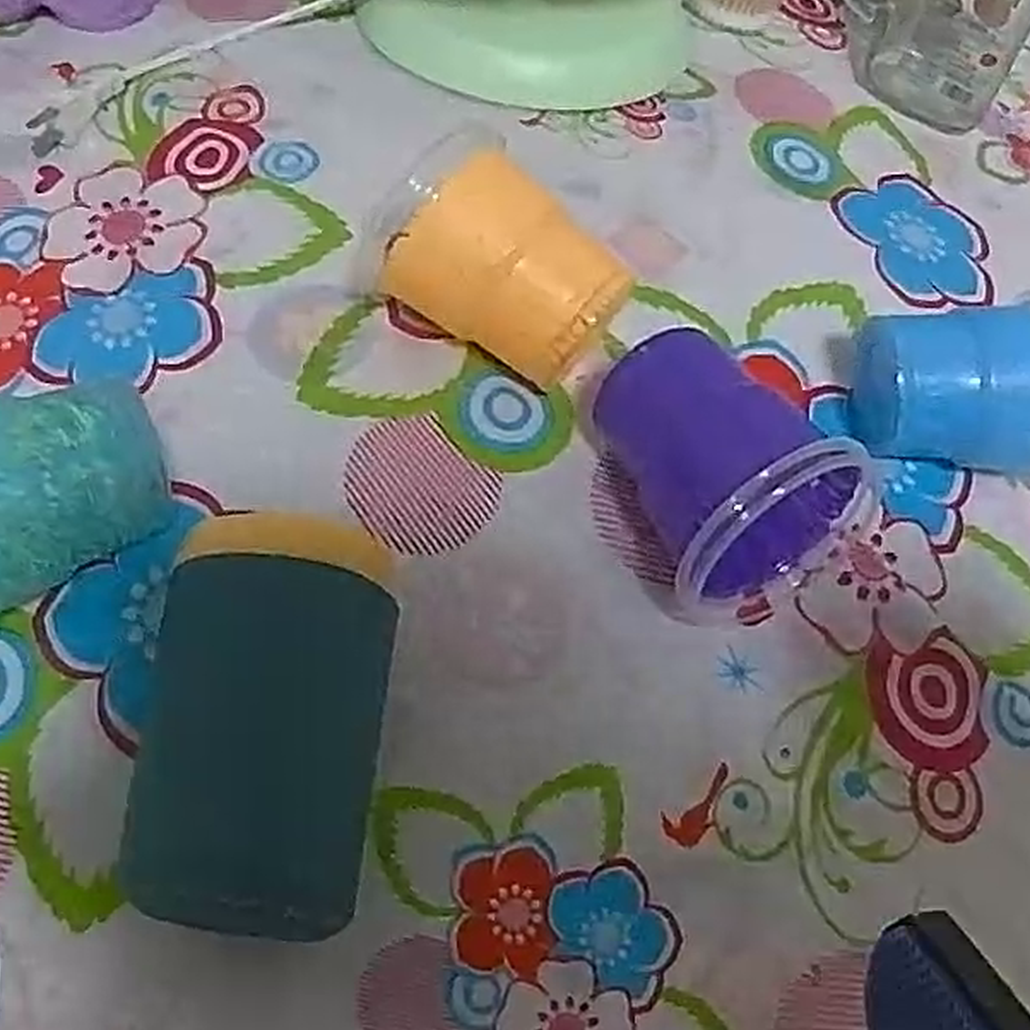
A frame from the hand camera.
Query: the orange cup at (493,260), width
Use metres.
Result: 0.082 metres
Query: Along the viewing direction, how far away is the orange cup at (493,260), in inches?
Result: 13.3 inches
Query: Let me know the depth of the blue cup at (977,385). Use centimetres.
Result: 33.5 centimetres
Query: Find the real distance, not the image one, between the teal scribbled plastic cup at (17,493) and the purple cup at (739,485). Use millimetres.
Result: 207 millimetres
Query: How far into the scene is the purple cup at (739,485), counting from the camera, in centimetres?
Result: 29.2 centimetres
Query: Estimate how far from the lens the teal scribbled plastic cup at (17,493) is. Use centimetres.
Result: 28.5 centimetres
